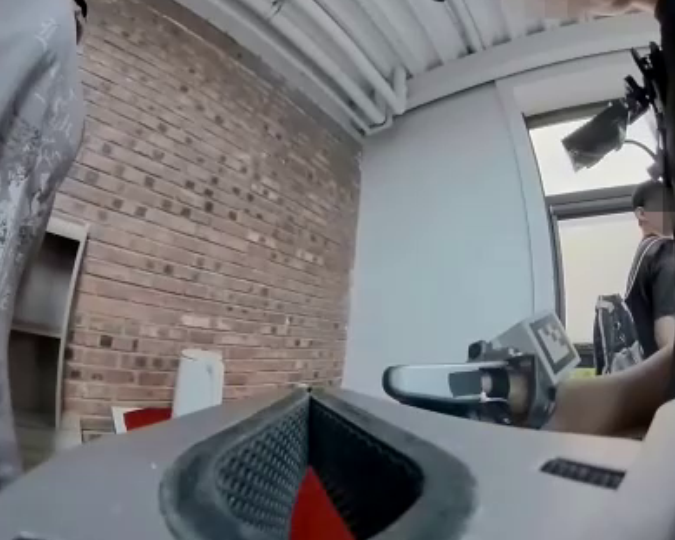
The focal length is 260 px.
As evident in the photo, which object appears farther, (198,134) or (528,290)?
(528,290)

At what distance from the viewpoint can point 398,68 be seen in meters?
1.556

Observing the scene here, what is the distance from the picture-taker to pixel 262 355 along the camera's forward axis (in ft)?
3.790

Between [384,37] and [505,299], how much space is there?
168.9 centimetres

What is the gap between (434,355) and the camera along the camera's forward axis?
1.315 m

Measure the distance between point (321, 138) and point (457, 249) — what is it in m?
1.063

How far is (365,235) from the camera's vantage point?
1764 millimetres

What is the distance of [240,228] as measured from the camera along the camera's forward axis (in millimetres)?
1090

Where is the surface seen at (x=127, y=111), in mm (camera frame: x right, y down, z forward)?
(-760, -592, 691)

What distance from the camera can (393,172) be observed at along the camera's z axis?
1.749 m

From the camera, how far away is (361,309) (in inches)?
64.84

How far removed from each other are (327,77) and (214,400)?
1.799 m

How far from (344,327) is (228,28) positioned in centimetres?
186.2

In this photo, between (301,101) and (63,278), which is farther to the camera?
(301,101)

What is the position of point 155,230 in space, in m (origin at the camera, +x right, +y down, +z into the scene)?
(-0.651, -0.144, 0.799)

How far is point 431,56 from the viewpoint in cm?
145.8

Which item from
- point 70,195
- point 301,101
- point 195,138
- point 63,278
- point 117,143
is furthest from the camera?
point 301,101

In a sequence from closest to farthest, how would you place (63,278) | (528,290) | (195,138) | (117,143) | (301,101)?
(63,278)
(117,143)
(195,138)
(528,290)
(301,101)

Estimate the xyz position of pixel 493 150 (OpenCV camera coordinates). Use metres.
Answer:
(0.921, -0.681, 1.354)

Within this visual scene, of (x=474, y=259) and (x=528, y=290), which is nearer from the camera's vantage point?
(x=528, y=290)

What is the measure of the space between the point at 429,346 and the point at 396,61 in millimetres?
1842

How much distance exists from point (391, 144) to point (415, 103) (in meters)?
0.341

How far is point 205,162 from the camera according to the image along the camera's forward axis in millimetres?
959
